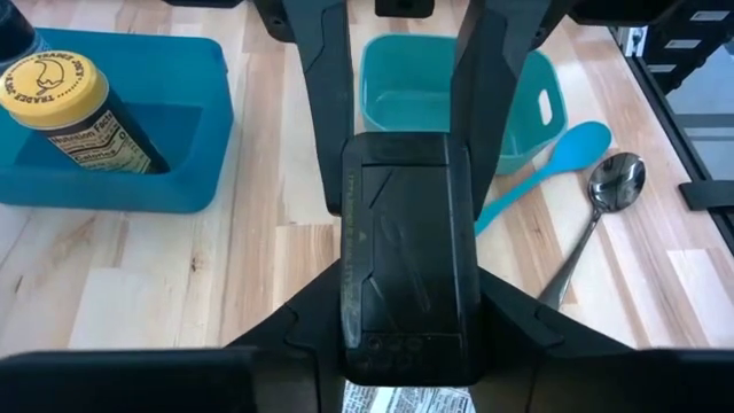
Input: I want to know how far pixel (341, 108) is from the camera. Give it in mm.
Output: 94 millimeters
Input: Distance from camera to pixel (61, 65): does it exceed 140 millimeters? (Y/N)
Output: Y
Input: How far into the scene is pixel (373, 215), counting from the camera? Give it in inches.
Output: 3.2 inches
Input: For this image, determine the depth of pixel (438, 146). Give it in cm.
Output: 8.8 centimeters
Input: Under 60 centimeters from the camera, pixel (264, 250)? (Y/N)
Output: Y
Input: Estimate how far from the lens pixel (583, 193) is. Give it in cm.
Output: 31.6 centimeters
